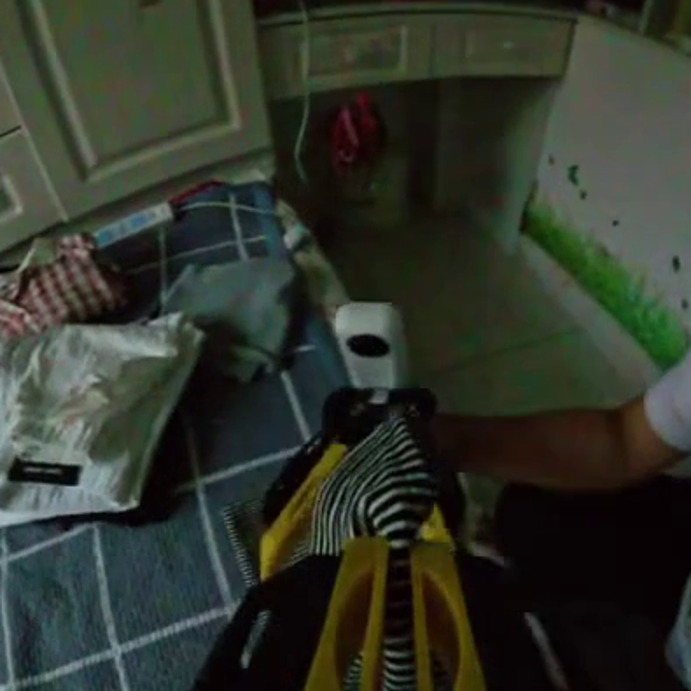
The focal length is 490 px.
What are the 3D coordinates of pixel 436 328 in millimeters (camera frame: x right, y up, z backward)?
(422, 93, -2363)

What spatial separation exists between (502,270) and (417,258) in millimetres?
465

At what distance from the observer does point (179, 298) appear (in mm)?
1334

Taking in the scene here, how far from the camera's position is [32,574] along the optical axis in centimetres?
84.7

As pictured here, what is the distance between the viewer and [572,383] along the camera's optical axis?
210.6 centimetres

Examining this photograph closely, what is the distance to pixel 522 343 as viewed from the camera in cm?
229.4

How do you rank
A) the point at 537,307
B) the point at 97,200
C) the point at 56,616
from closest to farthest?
the point at 56,616 → the point at 97,200 → the point at 537,307

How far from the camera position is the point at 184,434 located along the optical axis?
1.06 m

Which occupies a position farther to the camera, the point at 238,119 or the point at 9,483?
the point at 238,119

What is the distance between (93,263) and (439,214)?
2252 millimetres

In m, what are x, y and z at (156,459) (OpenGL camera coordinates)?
(-0.411, -0.220, -1.018)

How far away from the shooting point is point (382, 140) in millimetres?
1927

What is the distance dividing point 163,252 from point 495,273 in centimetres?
176.4

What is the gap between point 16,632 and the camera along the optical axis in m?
0.76

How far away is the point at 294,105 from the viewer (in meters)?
1.77

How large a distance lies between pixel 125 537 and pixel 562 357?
201.3 cm

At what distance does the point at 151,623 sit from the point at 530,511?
2.433 feet

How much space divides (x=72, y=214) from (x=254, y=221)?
0.63 meters

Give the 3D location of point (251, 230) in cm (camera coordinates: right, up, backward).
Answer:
(-29.3, 37.3, -159.3)

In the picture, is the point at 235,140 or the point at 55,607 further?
the point at 235,140

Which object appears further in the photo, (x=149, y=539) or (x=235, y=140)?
(x=235, y=140)

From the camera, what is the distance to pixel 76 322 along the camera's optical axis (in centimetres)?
121.9

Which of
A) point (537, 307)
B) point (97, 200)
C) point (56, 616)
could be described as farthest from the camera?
point (537, 307)
